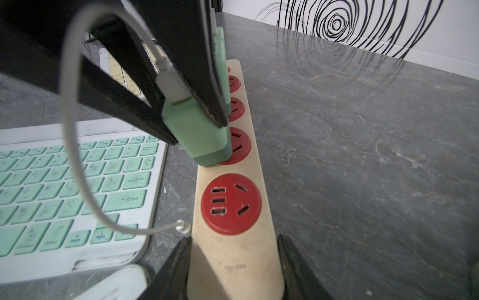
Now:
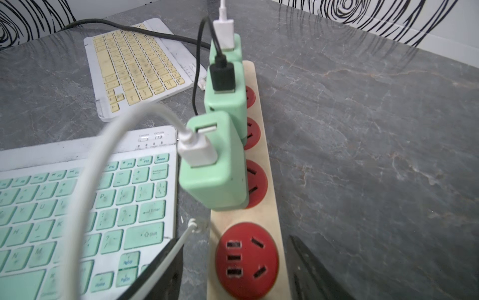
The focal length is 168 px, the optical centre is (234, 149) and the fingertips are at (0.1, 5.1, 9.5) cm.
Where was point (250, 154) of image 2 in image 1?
[234, 123]
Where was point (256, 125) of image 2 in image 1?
[241, 103]
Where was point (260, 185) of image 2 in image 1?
[243, 144]
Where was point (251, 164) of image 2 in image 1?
[235, 130]
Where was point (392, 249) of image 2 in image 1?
[373, 223]
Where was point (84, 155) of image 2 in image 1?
[82, 134]
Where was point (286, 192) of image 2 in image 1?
[268, 170]
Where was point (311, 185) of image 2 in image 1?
[294, 165]
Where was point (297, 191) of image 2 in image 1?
[280, 169]
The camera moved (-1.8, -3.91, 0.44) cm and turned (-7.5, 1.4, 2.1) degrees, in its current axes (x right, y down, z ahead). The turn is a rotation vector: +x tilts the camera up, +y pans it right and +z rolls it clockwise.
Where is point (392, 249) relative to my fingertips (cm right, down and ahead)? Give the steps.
Same point in image 1: (373, 223)
Lens distortion: small
With the camera's turn undone = (373, 223) rotated by (7.5, -1.4, -2.1) degrees = (362, 192)
Disparity in y = 192 - 249 = -57 px
Pixels from centre = 192 - 149 = 43 px
Depth = (focal length * move down - pixels from centre * move ahead) / disparity = (168 * (-3.91) - 43 * 0.44) / (-57) = (-656.88 - 18.92) / (-57) = -675.8 / (-57) = 11.9 cm
Right of the camera ≈ 11.3 cm
Down from the camera ≈ 6.7 cm
Offset = (right, down, depth) - fingertips = (11.3, 6.7, 11.9) - (0.1, 5.1, 9.5) = (11.2, 1.6, 2.4) cm
Between the fingers? no
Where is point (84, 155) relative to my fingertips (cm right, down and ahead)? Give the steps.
Same point in image 1: (82, 134)
Lens distortion: small
With the camera's turn undone = (82, 134) rotated by (7.5, -1.4, -2.1) degrees = (71, 117)
Disparity in y = 117 - 155 = -38 px
Pixels from centre = 117 - 149 = -32 px
Depth = (focal length * move down - pixels from centre * move ahead) / disparity = (168 * (-3.91) - (-32) * 0.44) / (-38) = (-656.88 - (-14.08)) / (-38) = -642.8 / (-38) = 16.9 cm
Right of the camera = (x - centre x) * depth / focal length = (84 - 234) * 16.9 / 168 = -15.1 cm
Down from the camera = (y - centre y) * depth / focal length = (155 - 149) * 16.9 / 168 = 0.6 cm
Offset = (right, down, depth) - fingertips = (-15.1, 0.6, 16.9) - (0.1, 5.1, 9.5) = (-15.2, -4.5, 7.4) cm
Between the fingers? no
